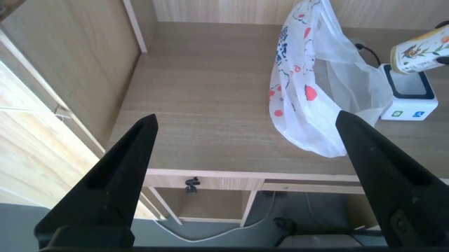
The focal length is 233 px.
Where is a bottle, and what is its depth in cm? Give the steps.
Location: (421, 52)
Endpoints: (417, 37), (426, 69)
Size in the image = √((426 - 417)² + (69 - 37)²) = 33 px
Actual size ≈ 6.4 cm
Depth = focal length · actual size / size in the image = 233 · 6.4 / 33 = 45.2 cm
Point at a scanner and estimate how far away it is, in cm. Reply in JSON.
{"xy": [411, 95], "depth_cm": 47.6}
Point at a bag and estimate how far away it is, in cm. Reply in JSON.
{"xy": [307, 91], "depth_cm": 40.4}
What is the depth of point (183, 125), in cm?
48.5
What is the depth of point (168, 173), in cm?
43.7
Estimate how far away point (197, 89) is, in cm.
54.4
